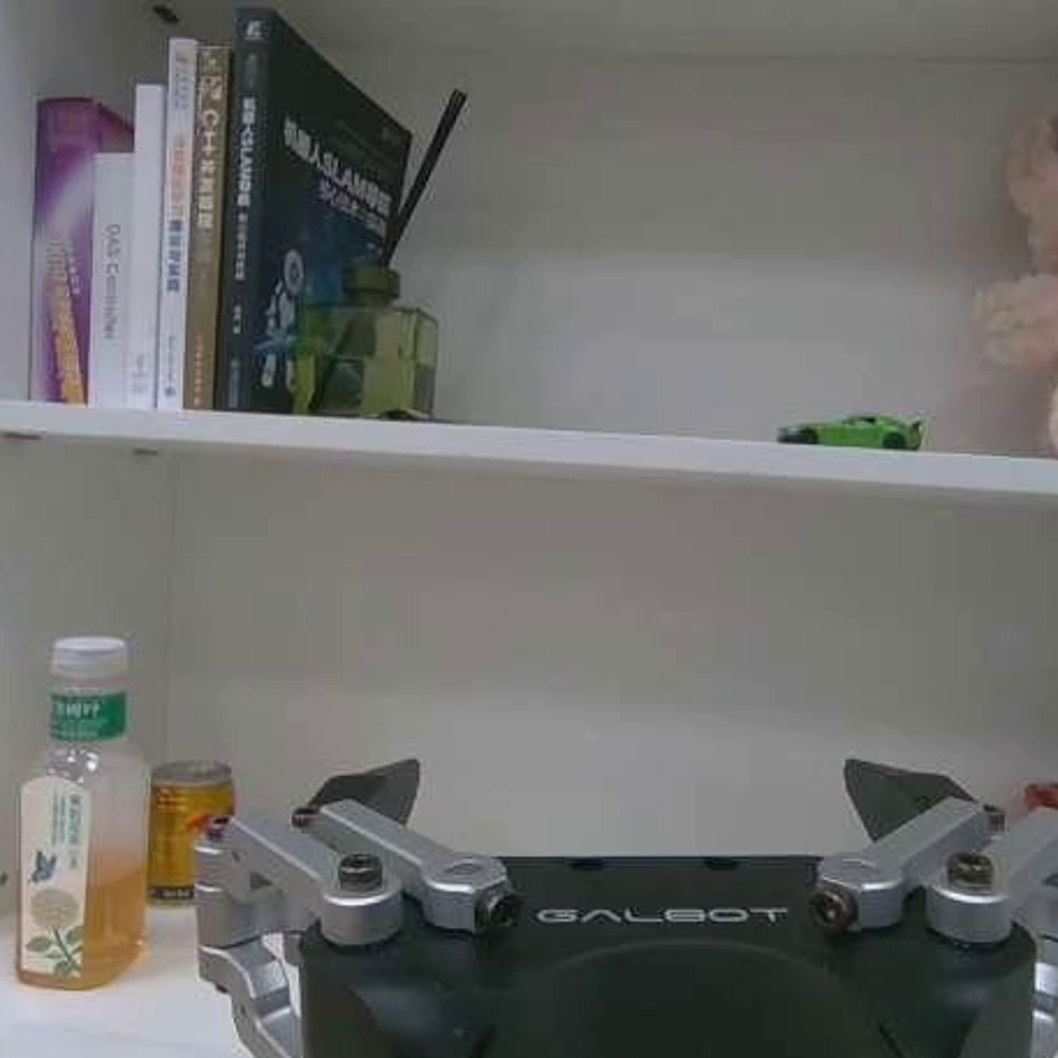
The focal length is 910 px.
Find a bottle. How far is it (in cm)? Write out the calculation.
Location: (86, 792)
Endpoints: (80, 987), (86, 637)
Apparent size = √((86 − 80)² + (987 − 637)²) = 350 px
Actual size ≈ 20.5 cm
Depth = focal length × actual size / apparent size = 910 × 20.5 / 350 = 53.3 cm
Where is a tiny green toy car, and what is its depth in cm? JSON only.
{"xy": [869, 429], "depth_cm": 52.5}
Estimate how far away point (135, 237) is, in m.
0.581
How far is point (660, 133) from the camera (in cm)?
72.1
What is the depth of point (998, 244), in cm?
69.8
